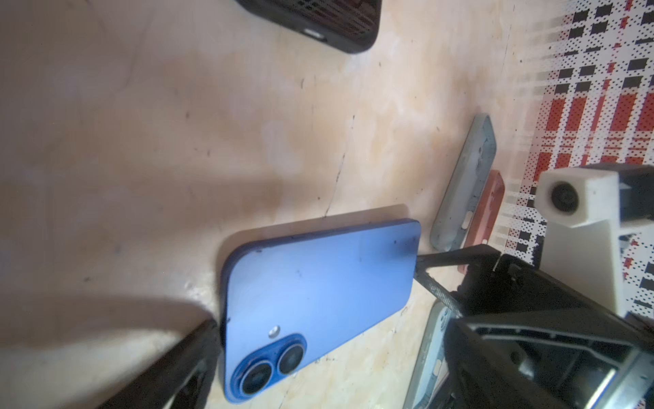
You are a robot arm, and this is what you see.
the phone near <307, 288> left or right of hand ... left
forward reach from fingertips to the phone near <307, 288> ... 1.0 in
